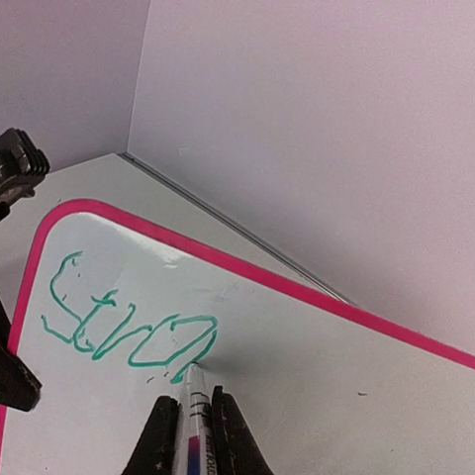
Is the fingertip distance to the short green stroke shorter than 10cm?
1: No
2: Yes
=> 2: Yes
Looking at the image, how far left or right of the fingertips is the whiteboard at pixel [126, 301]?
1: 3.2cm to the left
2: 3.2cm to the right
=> 1: 3.2cm to the left
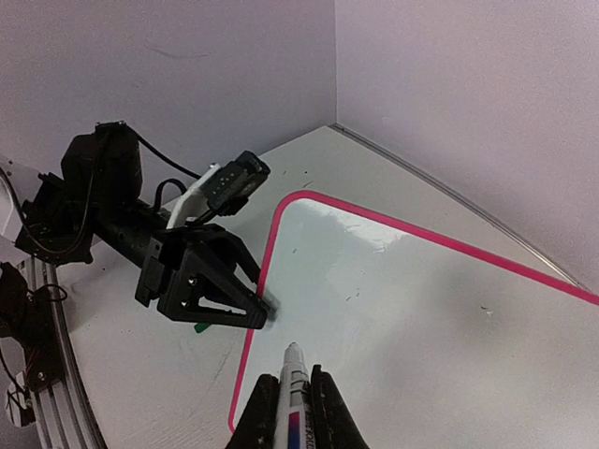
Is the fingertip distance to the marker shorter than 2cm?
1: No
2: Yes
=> 1: No
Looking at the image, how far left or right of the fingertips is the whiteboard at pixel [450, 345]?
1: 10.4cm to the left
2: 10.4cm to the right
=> 2: 10.4cm to the right
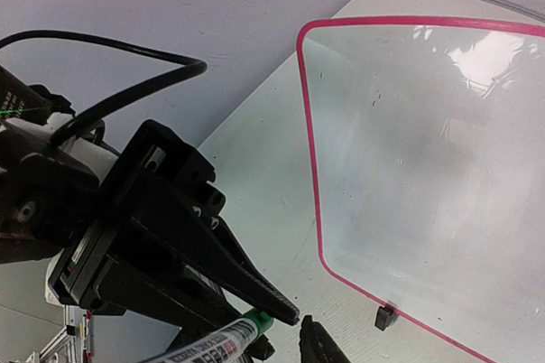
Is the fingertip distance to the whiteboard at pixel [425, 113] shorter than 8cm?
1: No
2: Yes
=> 1: No
